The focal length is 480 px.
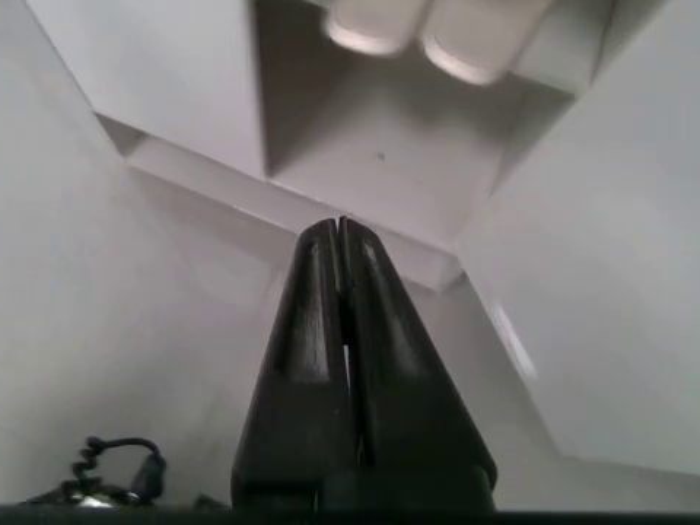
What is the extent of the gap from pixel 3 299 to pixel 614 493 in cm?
86.5

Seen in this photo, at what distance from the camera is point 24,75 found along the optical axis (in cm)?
79.8

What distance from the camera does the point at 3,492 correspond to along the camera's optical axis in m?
0.557

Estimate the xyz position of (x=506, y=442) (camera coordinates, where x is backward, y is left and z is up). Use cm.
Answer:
(-64.4, -20.2, -23.6)

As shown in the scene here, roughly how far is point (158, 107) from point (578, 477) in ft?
2.364

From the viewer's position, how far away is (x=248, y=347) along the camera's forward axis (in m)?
0.648

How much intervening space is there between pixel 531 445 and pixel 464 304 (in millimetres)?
203

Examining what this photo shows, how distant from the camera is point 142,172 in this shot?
74.2 cm

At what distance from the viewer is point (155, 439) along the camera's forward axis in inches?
23.37

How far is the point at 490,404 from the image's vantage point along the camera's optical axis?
66.2 cm

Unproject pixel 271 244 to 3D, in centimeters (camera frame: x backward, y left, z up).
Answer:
(-70.9, 12.0, 2.8)

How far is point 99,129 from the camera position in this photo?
77.2cm

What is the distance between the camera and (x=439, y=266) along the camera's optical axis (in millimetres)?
715
